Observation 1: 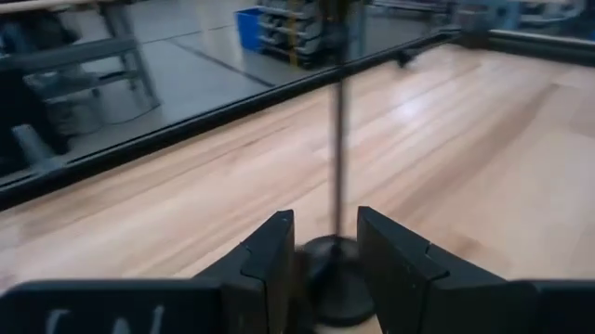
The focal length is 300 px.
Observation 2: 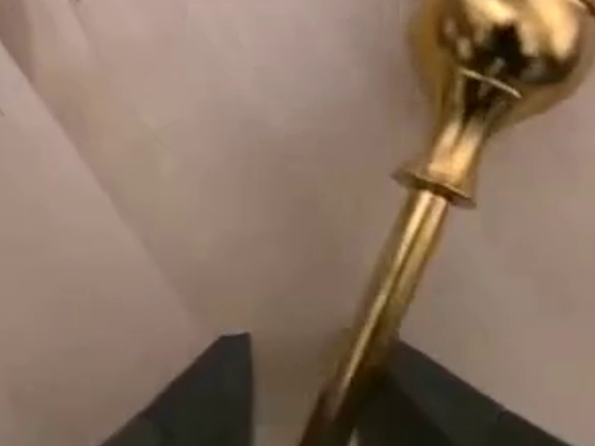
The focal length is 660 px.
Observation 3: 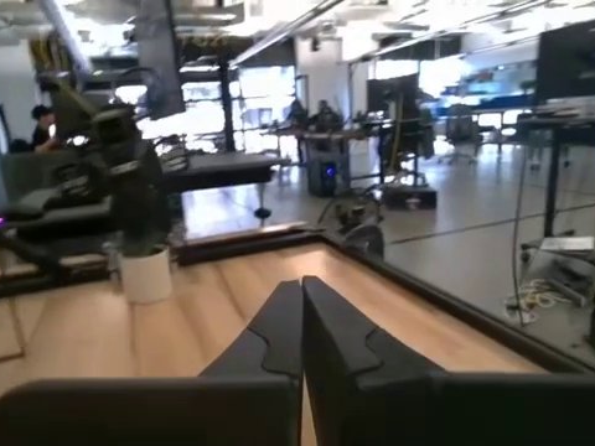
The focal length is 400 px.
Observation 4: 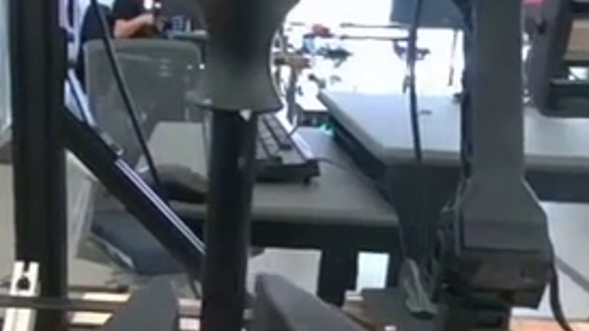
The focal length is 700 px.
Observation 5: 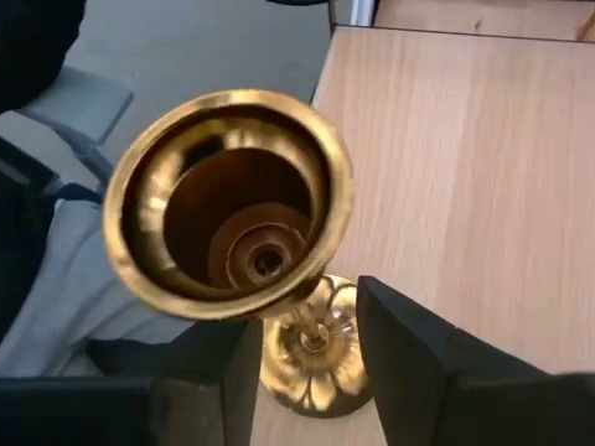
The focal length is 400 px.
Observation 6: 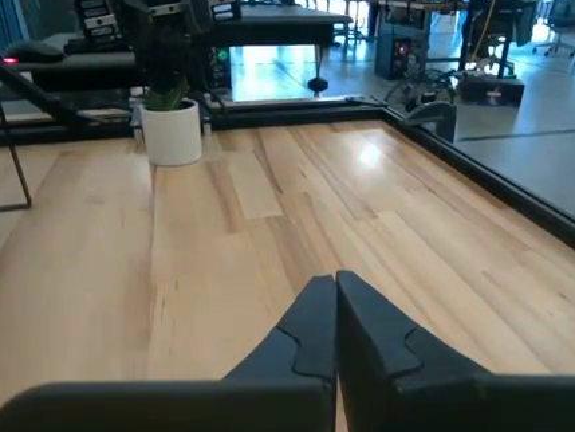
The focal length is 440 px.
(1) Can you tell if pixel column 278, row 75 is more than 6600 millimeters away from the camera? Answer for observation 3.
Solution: no
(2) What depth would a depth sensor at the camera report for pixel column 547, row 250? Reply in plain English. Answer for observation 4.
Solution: The depth of pixel column 547, row 250 is 571 millimeters.
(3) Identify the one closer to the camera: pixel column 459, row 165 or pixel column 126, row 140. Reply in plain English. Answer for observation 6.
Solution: Out of pixel column 459, row 165 and pixel column 126, row 140, closest to the camera is pixel column 459, row 165.
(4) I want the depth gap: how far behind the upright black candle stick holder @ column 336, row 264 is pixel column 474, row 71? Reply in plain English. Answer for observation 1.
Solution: The camera's distance to pixel column 474, row 71 is greater than its distance to the upright black candle stick holder @ column 336, row 264 by 339 millimeters.
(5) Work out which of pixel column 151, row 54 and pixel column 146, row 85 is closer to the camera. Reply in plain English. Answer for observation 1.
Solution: Comparing pixel column 151, row 54 with pixel column 146, row 85, the nearer to the camera is pixel column 146, row 85.
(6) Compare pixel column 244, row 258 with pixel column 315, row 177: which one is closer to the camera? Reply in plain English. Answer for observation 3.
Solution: Of pixel column 244, row 258 and pixel column 315, row 177, the camera is closer to pixel column 244, row 258.
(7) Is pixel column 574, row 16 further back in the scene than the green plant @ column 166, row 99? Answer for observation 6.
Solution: yes
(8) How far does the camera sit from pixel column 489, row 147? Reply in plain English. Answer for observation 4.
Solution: As far as I can tell, pixel column 489, row 147 is 579 millimeters from the camera.
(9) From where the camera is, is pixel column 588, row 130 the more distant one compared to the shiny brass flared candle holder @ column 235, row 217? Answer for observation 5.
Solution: yes
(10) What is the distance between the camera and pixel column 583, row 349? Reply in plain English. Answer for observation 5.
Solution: Pixel column 583, row 349 appears at a camera distance of 178 millimeters.
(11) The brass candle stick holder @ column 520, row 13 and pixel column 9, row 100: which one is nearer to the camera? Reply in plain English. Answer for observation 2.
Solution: Between the brass candle stick holder @ column 520, row 13 and pixel column 9, row 100, the one closer to the camera is the brass candle stick holder @ column 520, row 13.
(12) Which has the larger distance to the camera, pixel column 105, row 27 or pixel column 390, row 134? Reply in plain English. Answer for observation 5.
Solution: In terms of distance to the camera, between pixel column 105, row 27 and pixel column 390, row 134 the larger belongs to pixel column 105, row 27.
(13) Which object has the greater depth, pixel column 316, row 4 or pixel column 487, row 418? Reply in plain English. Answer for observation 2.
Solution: Of the two, pixel column 316, row 4 and pixel column 487, row 418, the farther is pixel column 316, row 4.
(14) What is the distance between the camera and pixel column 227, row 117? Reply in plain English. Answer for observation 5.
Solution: The distance between the lens and pixel column 227, row 117 is 89 millimeters.
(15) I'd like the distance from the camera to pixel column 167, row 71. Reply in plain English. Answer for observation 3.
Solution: The camera is separated from pixel column 167, row 71 by 1020 millimeters.
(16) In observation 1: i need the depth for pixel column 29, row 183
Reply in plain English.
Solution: Pixel column 29, row 183 sits 299 millimeters from the camera.
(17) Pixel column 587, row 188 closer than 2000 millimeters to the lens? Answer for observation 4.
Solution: yes
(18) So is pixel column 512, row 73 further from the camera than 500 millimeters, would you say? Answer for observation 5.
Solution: no
